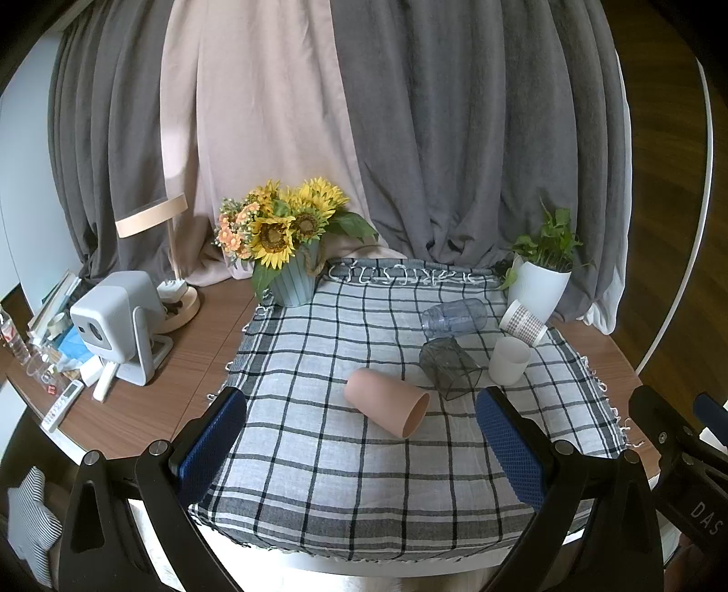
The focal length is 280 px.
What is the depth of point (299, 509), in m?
0.270
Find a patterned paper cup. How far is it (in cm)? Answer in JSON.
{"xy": [519, 323], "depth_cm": 50.1}
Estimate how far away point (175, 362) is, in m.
0.472
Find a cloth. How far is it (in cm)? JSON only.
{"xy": [312, 477], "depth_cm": 30.9}
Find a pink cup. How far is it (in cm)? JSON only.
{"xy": [392, 403], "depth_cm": 33.9}
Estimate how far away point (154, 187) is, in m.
0.597
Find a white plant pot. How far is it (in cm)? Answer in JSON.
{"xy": [539, 288], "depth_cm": 49.5}
